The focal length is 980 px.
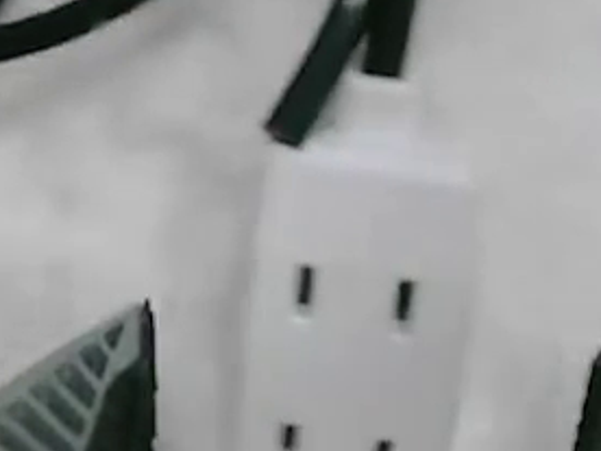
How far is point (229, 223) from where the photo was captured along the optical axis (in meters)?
0.139

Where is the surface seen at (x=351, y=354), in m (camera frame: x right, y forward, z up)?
(0.007, 0.133, -0.017)

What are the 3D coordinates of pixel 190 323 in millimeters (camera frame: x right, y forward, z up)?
(-16, 143, -14)

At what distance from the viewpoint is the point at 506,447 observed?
0.144m

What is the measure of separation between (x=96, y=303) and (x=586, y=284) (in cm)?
6.9

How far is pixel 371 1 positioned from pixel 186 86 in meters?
0.028

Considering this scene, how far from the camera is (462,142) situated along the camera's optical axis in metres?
0.133

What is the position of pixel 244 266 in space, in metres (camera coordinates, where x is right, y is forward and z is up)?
(-0.008, 0.140, -0.006)

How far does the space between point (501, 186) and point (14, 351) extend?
7.5 centimetres

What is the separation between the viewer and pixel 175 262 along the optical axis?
0.463 feet

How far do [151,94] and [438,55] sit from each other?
3.9 centimetres

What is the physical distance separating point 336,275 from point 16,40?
53 mm

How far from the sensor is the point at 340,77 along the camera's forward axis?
126mm

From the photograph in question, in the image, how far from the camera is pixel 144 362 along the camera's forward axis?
0.383 feet

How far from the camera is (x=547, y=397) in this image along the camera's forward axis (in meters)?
0.142

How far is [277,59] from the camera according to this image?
0.132 meters

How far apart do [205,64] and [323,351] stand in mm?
42

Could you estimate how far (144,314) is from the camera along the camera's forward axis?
0.400 feet
